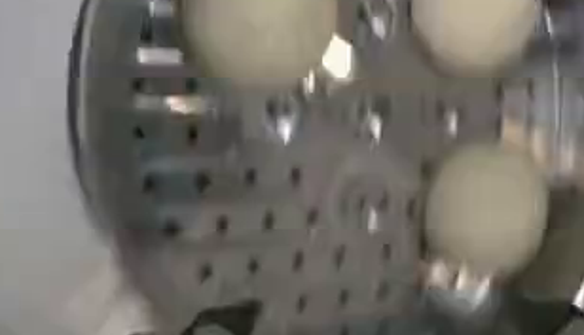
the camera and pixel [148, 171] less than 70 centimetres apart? yep
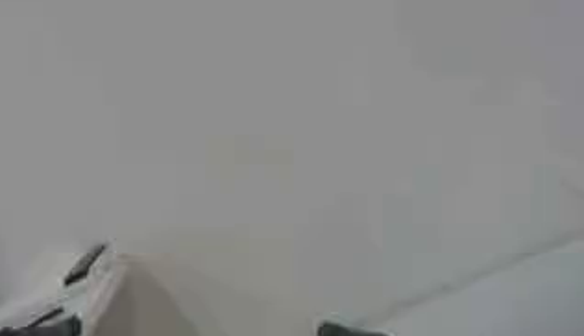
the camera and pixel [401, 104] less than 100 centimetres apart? yep
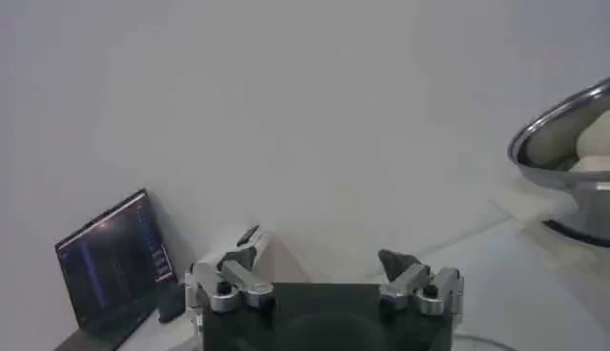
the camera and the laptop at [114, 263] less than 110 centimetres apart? yep
